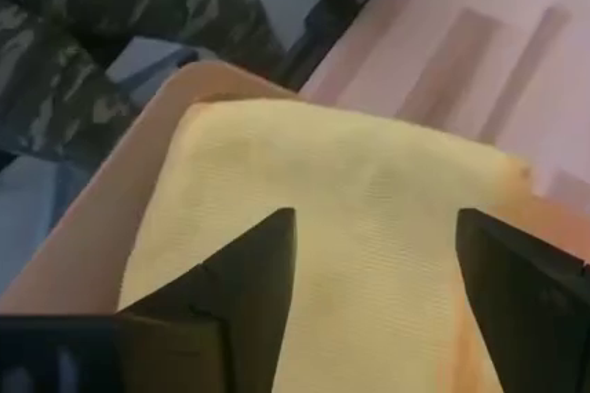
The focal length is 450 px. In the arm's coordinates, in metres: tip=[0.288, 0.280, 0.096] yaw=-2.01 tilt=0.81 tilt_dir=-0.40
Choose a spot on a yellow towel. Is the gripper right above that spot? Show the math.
Yellow towel: pixel (377, 177)
Going straight down, the gripper lands at: (370, 268)
Gap right in the image ≈ 0.003 m
Gap up in the image ≈ 0.029 m
Image right, in the arm's axes = (cos(yaw), sin(yaw)) = (cos(-2.01), sin(-2.01)) = (-0.425, -0.905)
Image up, in the arm's axes = (-sin(yaw), cos(yaw)) = (0.905, -0.425)
Move = gap right × image right + gap up × image up = 0.003 × (-0.425, -0.905) + 0.029 × (0.905, -0.425) = (0.025, -0.015) m
Target = tip + move = (0.288, 0.280) + (0.025, -0.015) = (0.313, 0.265) m
Length of the move = √(0.025² + (-0.015)²) = 0.029 m
Lined up (within 0.02 m)? 0.029 ≥ 0.02, so no
